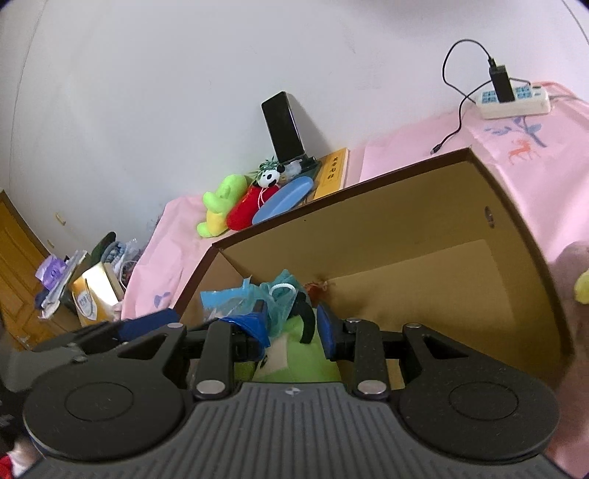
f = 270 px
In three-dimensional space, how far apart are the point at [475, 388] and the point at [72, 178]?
That's roughly 139.7 cm.
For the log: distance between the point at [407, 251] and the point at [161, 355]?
The distance is about 26.9 cm.
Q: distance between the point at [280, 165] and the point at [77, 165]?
Looks like 92.9 cm.
